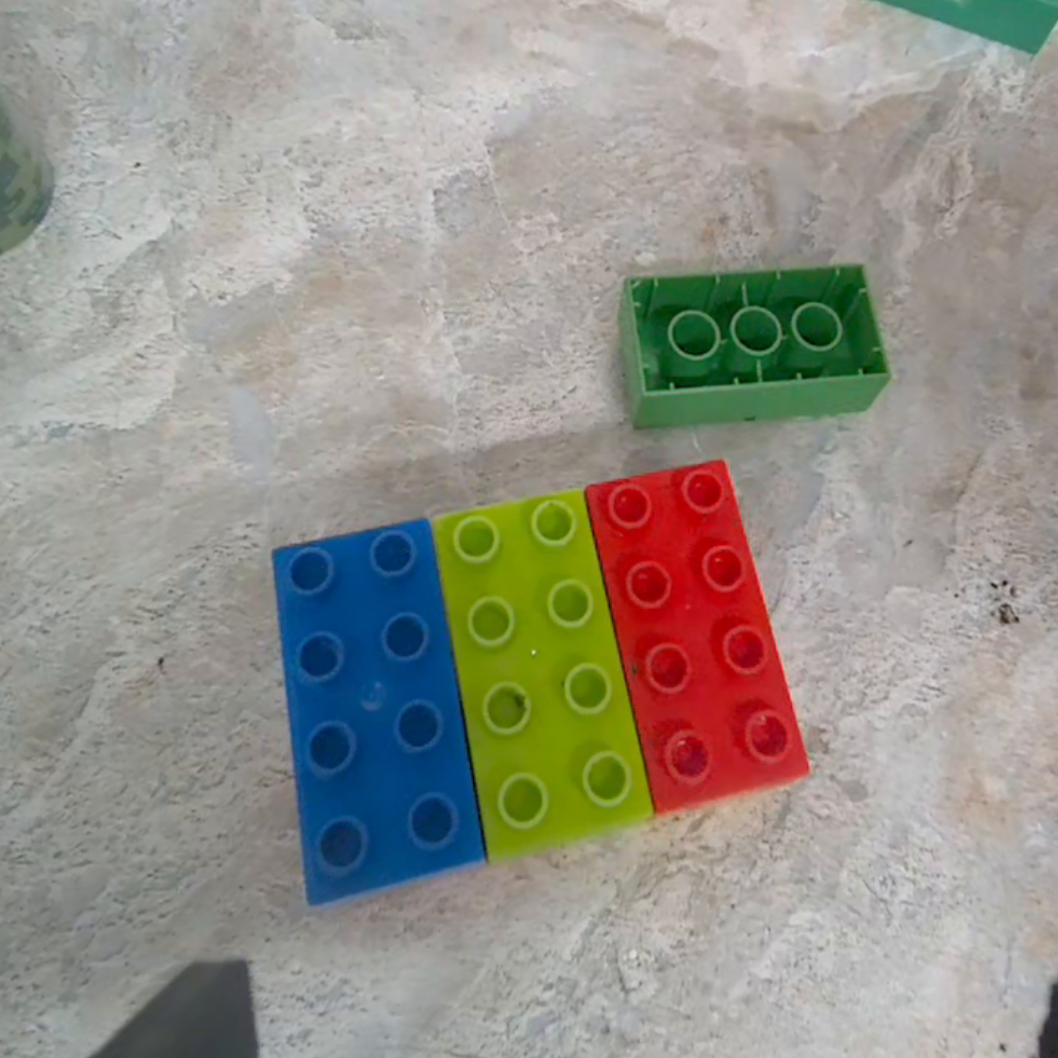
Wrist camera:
* **true width of the joined block at column 553, row 727 (cm):** 3.1
* **the joined block at column 553, row 727 z distance from camera (cm):** 18.6
* **object width the built block at column 701, row 653 (cm):** 3.0
* **Euclidean distance the built block at column 701, row 653 to the joined block at column 553, row 727 (cm):** 3.2
